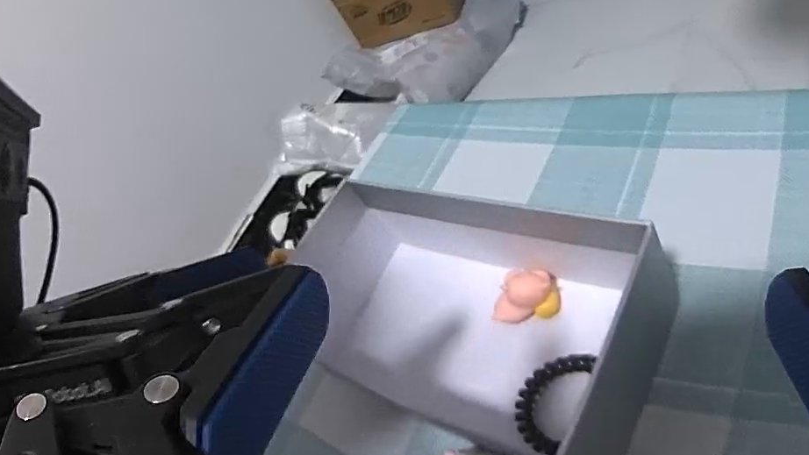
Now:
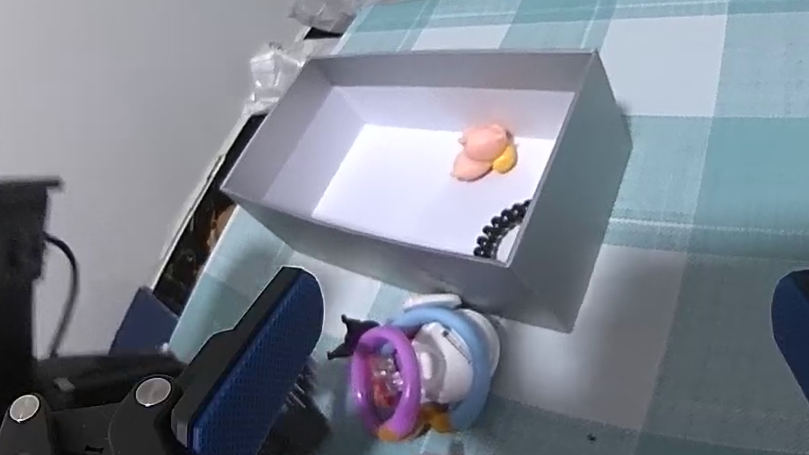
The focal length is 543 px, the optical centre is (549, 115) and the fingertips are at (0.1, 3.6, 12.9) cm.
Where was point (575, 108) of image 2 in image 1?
[632, 285]
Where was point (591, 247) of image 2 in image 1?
[634, 408]
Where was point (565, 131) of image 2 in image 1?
[622, 309]
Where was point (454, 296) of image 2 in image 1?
out of view
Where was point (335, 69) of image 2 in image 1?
[372, 196]
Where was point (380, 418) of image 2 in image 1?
out of view
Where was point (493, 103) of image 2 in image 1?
[539, 249]
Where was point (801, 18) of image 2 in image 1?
out of view
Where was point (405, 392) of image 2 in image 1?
out of view
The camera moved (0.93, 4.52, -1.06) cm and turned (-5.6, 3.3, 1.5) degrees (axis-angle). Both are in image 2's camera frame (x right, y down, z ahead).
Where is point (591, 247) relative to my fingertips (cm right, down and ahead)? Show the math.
In image 1: (634, 408)
Lens distortion: too large to triangulate
Estimated depth ≈ 21.4 cm
Right of the camera = (x − centre x) × depth ÷ focal length = (591 − 549) × 21.4 ÷ 543 = 1.7 cm
Down from the camera = (y − centre y) × depth ÷ focal length = (247 − 115) × 21.4 ÷ 543 = 5.2 cm
Offset = (right, down, depth) − fingertips = (1.7, 5.2, 21.4) − (0.1, 3.6, 12.9) = (1.6, 1.6, 8.5) cm
Between the fingers? no
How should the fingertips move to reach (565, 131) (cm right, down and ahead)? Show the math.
In image 1: (622, 309)
Lens distortion: too large to triangulate
Estimated depth ≈ 18.9 cm
Right of the camera = (x − centre x) × depth ÷ focal length = (565 − 549) × 18.9 ÷ 543 = 0.6 cm
Down from the camera = (y − centre y) × depth ÷ focal length = (131 − 115) × 18.9 ÷ 543 = 0.6 cm
Offset = (right, down, depth) − fingertips = (0.6, 0.6, 18.9) − (0.1, 3.6, 12.9) = (0.5, -3.0, 6.0) cm
Between the fingers? no
